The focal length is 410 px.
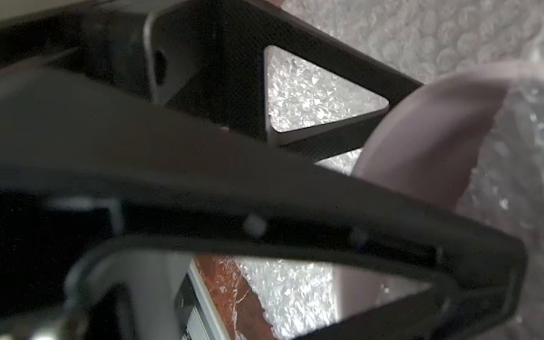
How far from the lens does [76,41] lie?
0.322ft

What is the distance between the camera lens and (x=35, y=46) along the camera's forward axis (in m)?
0.091

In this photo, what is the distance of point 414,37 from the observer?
0.185 metres

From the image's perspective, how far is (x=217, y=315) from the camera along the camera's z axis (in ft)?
1.137

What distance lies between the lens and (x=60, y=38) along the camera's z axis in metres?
0.097

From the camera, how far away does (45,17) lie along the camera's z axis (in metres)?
0.093

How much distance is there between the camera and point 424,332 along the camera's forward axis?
0.070m

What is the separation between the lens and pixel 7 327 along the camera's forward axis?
53mm
